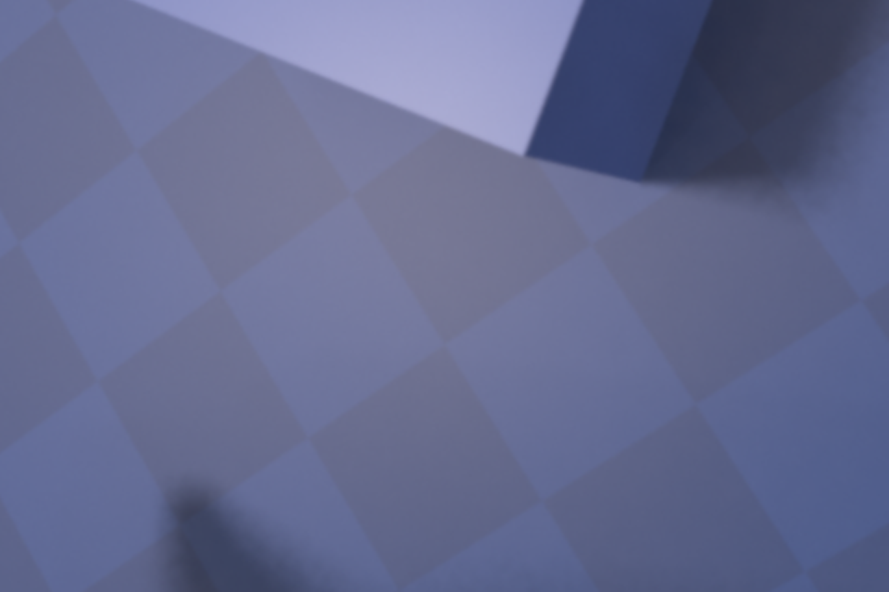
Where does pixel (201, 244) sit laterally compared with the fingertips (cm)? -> 3.9 cm left
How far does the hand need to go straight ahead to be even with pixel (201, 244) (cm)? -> about 3.5 cm
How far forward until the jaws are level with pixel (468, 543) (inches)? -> about 0.6 in
